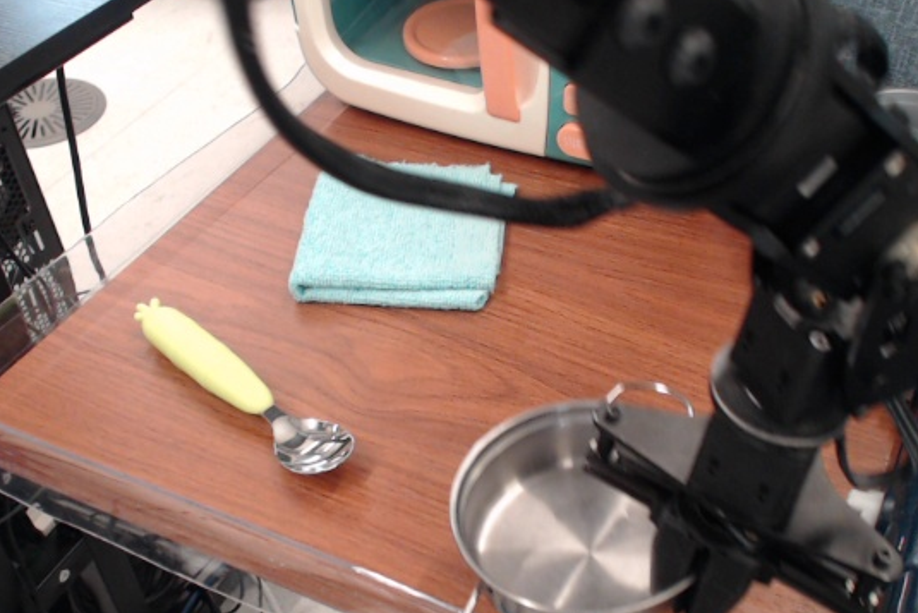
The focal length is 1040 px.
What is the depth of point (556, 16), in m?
0.14
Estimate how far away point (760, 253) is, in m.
0.27
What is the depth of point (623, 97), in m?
0.15
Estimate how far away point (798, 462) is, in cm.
29.4
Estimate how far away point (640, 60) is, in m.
0.15
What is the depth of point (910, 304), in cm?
24.3
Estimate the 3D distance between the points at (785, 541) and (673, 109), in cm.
20.6
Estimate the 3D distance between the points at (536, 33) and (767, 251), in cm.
13.9
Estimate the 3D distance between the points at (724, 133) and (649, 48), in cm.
2.2
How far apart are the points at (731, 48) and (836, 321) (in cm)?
11.8
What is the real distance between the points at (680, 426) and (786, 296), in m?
0.08
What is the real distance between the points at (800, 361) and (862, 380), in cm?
1.6
